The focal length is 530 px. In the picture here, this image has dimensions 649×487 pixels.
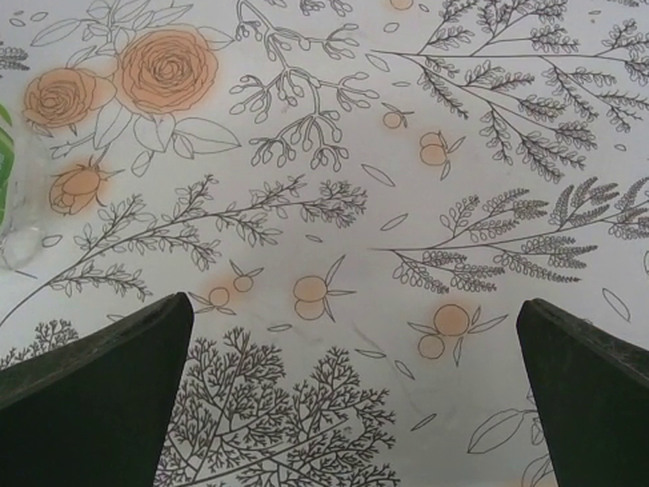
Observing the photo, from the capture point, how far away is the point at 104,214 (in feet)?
0.621

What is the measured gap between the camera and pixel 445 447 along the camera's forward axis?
15.9 cm

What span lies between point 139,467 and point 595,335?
0.105m

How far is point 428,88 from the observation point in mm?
197

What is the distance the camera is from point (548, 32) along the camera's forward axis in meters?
0.202

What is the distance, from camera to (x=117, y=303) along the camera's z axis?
179mm

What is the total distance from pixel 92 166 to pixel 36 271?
0.136 ft

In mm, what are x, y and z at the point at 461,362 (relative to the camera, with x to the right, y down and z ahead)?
(44, 38, 166)

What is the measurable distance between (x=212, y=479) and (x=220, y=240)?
0.076m

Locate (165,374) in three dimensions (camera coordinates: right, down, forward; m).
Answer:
(-0.040, 0.033, 0.135)

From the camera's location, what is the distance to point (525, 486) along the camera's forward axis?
0.154 metres

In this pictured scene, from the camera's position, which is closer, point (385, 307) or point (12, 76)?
point (385, 307)

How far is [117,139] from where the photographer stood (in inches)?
7.79

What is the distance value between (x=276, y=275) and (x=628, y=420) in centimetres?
11.6

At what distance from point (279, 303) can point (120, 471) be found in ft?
0.248

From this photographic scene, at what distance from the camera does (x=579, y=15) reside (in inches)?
8.01

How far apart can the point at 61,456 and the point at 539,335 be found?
108 mm

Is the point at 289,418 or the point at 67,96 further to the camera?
the point at 67,96

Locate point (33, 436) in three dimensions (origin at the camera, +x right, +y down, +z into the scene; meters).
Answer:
(-0.044, 0.029, 0.082)

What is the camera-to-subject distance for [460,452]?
158 millimetres

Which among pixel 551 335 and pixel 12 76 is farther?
pixel 12 76

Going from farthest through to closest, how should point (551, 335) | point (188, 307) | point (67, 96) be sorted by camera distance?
point (67, 96), point (188, 307), point (551, 335)

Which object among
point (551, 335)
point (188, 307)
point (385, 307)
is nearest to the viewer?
point (551, 335)
